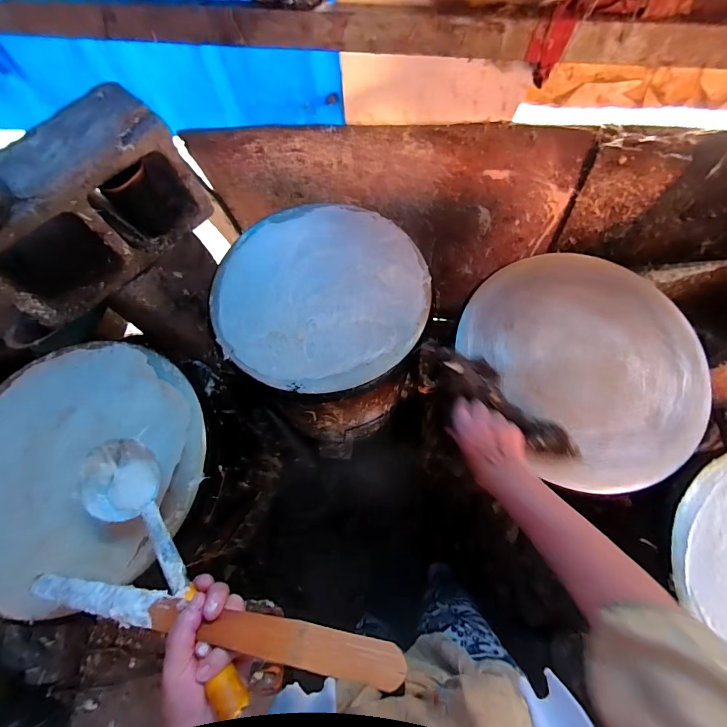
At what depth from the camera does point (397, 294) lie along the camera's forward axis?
0.621m

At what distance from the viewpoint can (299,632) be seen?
0.945 feet

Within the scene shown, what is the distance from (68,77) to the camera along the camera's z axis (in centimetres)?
72.8

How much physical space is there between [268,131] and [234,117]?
0.267 ft

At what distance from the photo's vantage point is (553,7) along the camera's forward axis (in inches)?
19.41

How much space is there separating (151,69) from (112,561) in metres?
0.836

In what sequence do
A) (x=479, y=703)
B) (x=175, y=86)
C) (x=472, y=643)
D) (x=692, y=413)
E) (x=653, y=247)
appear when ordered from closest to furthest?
(x=479, y=703)
(x=692, y=413)
(x=472, y=643)
(x=175, y=86)
(x=653, y=247)

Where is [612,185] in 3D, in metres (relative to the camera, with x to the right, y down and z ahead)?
(0.489, -0.351, 0.719)

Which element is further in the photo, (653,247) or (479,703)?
(653,247)

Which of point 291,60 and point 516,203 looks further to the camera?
point 516,203

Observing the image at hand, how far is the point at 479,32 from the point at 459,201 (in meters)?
0.346

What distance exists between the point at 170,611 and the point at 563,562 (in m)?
0.394

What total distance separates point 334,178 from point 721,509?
2.924ft

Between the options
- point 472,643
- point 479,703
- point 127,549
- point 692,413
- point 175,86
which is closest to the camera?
point 479,703

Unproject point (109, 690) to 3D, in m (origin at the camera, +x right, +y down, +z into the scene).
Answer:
(-0.497, 0.641, 0.717)

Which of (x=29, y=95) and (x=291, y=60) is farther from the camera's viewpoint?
(x=29, y=95)

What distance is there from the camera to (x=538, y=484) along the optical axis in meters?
0.446

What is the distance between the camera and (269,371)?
57.3cm

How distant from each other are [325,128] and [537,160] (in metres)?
0.425

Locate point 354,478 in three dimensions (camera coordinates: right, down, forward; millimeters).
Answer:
(-30, 408, 1295)

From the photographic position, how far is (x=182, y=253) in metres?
0.799

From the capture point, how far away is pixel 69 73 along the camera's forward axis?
0.720 m

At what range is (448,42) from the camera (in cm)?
52.3
